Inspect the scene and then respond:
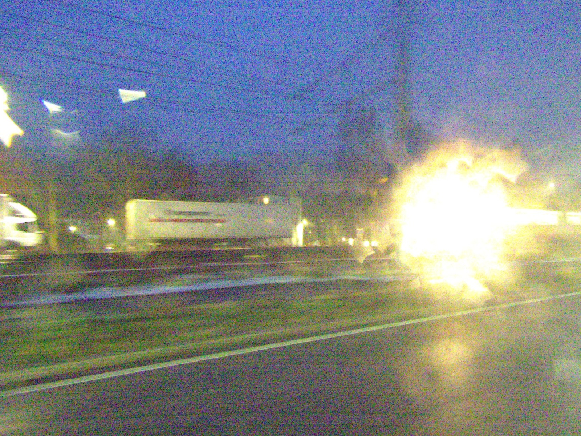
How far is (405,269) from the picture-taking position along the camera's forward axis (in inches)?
398

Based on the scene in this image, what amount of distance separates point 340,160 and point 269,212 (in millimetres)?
21474

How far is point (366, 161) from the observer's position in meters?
52.6

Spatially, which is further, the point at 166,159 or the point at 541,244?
the point at 166,159

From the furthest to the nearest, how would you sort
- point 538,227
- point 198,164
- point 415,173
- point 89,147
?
1. point 198,164
2. point 89,147
3. point 538,227
4. point 415,173

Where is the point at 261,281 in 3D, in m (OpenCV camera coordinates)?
(-0.68, 1.46, 8.53)

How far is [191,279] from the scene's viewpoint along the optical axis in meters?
8.01

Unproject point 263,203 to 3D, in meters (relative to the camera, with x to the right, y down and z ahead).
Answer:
(-2.36, -1.25, 31.72)

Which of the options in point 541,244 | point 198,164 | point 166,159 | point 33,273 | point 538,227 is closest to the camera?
point 33,273

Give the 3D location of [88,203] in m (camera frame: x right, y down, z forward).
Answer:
(-18.89, -1.30, 34.06)

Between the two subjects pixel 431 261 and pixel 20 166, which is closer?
pixel 20 166

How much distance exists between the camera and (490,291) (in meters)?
7.33

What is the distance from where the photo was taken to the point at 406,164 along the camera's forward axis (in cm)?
1178

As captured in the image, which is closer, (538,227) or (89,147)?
(538,227)

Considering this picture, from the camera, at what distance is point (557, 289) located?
26.3 ft

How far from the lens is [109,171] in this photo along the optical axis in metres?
34.1

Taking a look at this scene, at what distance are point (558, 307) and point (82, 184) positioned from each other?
3592cm

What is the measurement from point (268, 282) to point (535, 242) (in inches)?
530

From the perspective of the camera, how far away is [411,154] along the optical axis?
11861 millimetres

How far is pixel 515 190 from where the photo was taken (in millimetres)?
25926

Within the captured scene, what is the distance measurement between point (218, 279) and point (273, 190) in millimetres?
72075

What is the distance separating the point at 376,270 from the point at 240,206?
22049 millimetres

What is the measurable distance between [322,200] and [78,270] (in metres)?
38.4
